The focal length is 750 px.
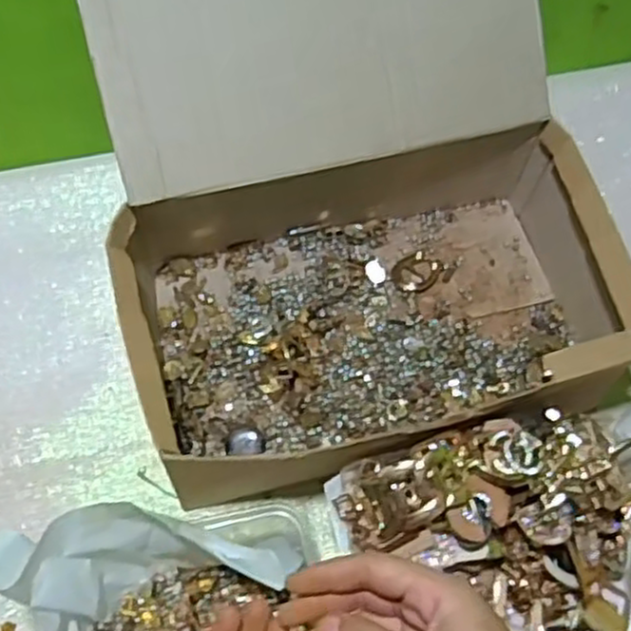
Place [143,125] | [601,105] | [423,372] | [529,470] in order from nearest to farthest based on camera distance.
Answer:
[529,470] < [143,125] < [423,372] < [601,105]

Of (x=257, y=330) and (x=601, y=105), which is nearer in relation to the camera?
(x=257, y=330)

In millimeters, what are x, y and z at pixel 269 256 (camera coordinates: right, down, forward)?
(-38, -49, 616)

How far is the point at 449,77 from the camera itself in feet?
1.752

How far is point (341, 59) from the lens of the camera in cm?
52.8

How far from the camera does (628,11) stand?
67.0cm

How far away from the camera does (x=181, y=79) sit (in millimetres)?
512

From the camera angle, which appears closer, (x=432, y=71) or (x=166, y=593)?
(x=166, y=593)

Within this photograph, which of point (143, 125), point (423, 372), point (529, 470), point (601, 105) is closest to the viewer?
point (529, 470)

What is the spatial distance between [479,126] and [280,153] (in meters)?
0.145

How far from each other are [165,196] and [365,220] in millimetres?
182

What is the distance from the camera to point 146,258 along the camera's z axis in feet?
1.934

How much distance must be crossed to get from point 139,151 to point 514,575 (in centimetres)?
36.6

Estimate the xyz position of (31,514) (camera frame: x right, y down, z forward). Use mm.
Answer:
(-194, 136, 514)

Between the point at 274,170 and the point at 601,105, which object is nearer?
the point at 274,170

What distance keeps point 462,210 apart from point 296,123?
18.5 centimetres

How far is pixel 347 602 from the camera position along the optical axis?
0.348 m

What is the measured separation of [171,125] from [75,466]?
247mm

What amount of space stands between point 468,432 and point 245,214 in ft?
0.823

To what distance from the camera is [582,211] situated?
529 millimetres

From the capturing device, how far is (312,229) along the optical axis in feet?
2.037

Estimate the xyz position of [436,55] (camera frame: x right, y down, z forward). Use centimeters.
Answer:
(8.6, -18.5, 53.2)

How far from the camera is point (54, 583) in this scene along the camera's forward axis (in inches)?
16.33
